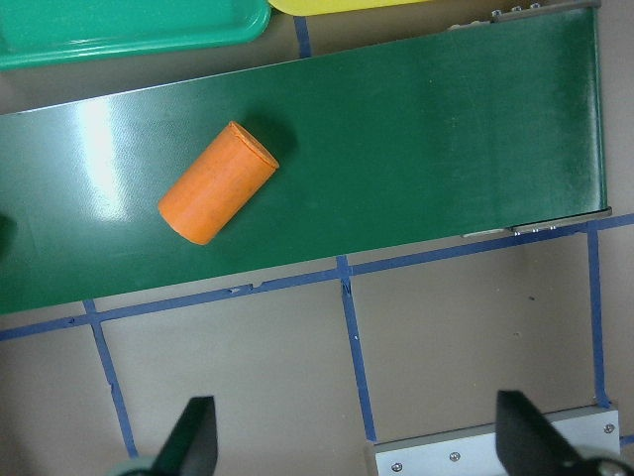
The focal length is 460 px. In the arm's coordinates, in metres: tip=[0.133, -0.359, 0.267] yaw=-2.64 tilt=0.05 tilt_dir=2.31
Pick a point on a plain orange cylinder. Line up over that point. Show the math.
Plain orange cylinder: at (228, 174)
Where the gripper would land: (329, 254)
Offset right in the image ≈ -0.072 m
Offset up in the image ≈ 0.078 m
Image right, in the arm's axes = (cos(yaw), sin(yaw)) = (cos(-2.64), sin(-2.64)) = (-0.877, -0.481)
Image up, in the arm's axes = (-sin(yaw), cos(yaw)) = (0.481, -0.877)
Move = offset right * image right + offset up * image up = -0.072 * (-0.877, -0.481) + 0.078 * (0.481, -0.877) = (0.101, -0.034) m
Goal = tip + move = (0.133, -0.359) + (0.101, -0.034) = (0.234, -0.393) m
Distance to move = sqrt(0.101^2 + (-0.034)^2) = 0.107 m
Already lined up (within 0.02 m)? 0.107 >= 0.02, so no
